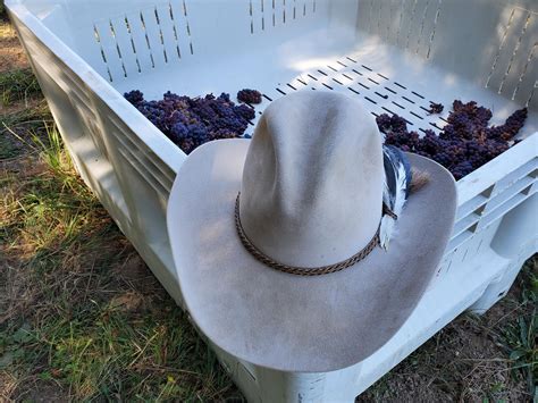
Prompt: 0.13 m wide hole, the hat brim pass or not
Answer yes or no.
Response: No.

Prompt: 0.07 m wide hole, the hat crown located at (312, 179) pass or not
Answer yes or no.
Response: No.

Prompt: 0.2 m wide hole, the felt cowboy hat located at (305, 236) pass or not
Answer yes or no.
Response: No.

